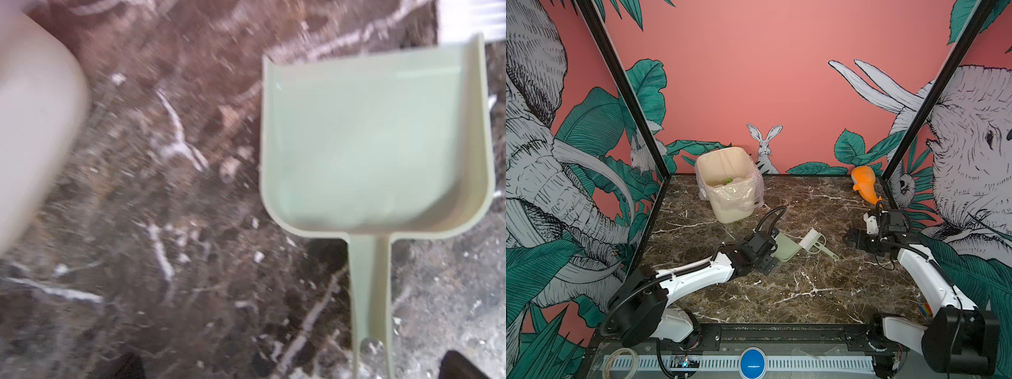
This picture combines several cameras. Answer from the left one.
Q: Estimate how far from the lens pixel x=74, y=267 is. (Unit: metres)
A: 0.236
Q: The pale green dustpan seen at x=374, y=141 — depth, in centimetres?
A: 17.9
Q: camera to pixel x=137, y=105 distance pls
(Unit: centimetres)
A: 24.6
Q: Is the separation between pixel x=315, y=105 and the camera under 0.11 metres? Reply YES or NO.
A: NO
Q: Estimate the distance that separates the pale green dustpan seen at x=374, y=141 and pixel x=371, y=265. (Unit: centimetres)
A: 7.0
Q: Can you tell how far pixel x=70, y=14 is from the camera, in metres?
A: 0.289
